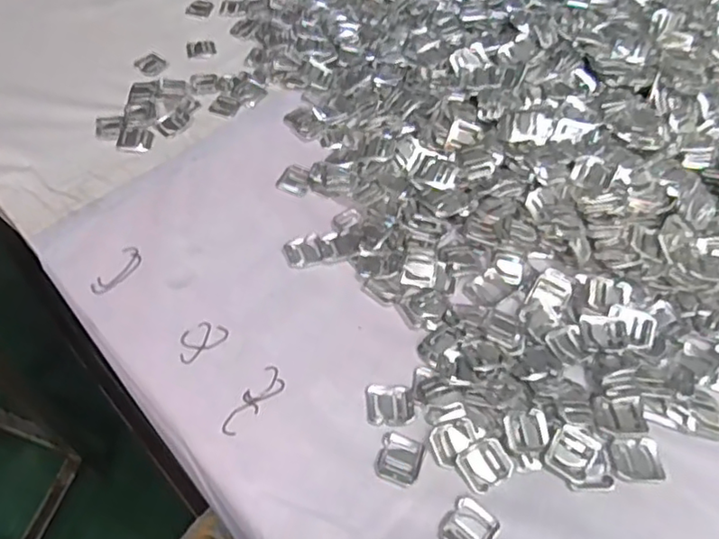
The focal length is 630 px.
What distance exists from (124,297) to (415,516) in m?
0.291

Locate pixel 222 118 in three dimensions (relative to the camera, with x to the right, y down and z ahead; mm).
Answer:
(-148, -163, 656)

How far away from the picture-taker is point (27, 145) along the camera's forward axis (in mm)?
607

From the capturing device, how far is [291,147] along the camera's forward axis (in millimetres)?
637

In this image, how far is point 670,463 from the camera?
19.29 inches

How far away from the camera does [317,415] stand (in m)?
0.484

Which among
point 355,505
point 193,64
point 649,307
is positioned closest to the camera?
point 355,505

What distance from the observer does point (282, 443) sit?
18.49 inches

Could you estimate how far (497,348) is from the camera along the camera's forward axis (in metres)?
0.511

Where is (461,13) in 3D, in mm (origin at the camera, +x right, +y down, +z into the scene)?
(107, -277, 692)

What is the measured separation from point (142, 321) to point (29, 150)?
0.815ft

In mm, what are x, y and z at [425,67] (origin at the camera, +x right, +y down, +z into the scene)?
(65, -209, 655)

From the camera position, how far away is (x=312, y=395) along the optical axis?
49.3 cm

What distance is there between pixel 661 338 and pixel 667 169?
0.158m

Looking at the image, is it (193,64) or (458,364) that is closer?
(458,364)

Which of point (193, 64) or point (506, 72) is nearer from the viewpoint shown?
point (506, 72)

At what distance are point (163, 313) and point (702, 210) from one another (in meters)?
0.479

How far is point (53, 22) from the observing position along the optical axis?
0.732 metres

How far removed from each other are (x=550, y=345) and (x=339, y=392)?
17.2cm

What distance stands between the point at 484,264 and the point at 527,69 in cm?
20.8

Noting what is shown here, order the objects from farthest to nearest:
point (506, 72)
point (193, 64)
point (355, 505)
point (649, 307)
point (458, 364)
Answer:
1. point (193, 64)
2. point (506, 72)
3. point (649, 307)
4. point (458, 364)
5. point (355, 505)

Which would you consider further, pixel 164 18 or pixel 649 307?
pixel 164 18

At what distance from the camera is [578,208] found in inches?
22.69
